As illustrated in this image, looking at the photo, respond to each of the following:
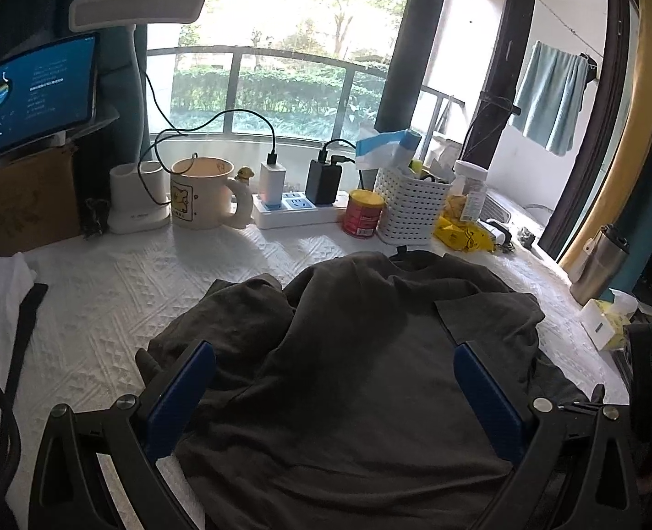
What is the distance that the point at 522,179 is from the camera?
198.4cm

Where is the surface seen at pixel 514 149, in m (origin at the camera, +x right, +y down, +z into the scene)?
(1.695, -1.045, 1.972)

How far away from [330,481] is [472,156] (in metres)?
0.64

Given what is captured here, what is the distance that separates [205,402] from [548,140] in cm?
191.8

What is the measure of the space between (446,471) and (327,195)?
0.40 metres

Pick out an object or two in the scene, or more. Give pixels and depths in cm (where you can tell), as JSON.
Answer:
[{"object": "dark grey garment", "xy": [360, 394], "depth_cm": 21.8}, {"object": "table", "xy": [108, 289], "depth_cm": 24.2}, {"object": "black strap", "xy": [27, 317]}]

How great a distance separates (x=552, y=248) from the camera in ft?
2.85

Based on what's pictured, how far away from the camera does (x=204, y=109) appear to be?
1.55 m

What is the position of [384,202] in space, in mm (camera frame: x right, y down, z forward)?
(90, -96, 422)

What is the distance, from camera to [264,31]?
132.2cm

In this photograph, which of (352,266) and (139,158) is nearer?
(352,266)

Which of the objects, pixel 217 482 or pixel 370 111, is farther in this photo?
pixel 370 111

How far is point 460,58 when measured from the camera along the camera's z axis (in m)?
1.69

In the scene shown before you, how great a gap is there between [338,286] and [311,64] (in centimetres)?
186.6

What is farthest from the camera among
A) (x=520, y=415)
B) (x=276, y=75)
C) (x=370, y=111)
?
(x=370, y=111)

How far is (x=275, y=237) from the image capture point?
396 mm

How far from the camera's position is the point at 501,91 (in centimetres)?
43.7

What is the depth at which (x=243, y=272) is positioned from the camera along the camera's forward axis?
324mm
